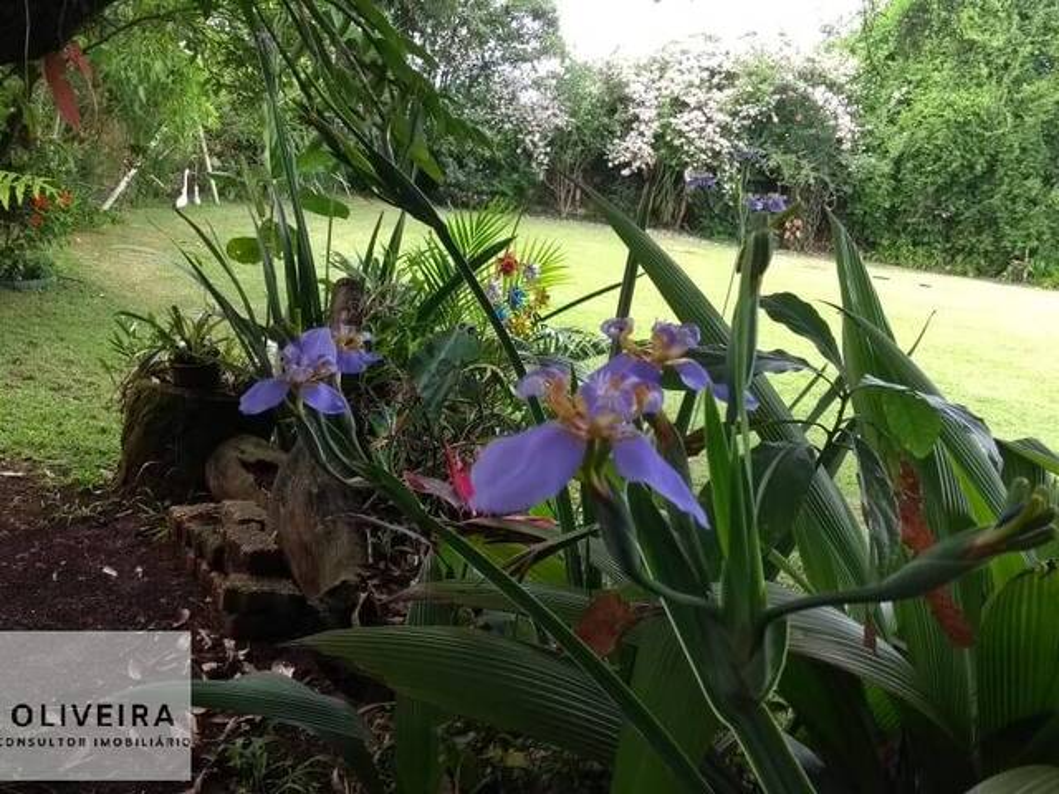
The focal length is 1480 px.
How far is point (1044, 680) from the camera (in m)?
1.915
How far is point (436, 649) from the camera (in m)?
1.891
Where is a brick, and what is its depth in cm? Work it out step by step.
Location: (268, 626)
Endpoints: (224, 626), (321, 626)
Size in pixels = 321 - 224 = 97 px
Actual size: about 19.0 cm
Depth = focal length * actual size / size in pixels = 1480 * 19.0 / 97 = 289.9 cm
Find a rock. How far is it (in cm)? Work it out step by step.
Location: (320, 533)
Endpoints: (295, 447), (346, 622)
Size in pixels = sqrt((346 - 295)^2 + (622 - 447)^2) = 182 px
Actual size: about 35.9 cm
Depth = focal length * actual size / size in pixels = 1480 * 35.9 / 182 = 291.9 cm
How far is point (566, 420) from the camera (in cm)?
148.4
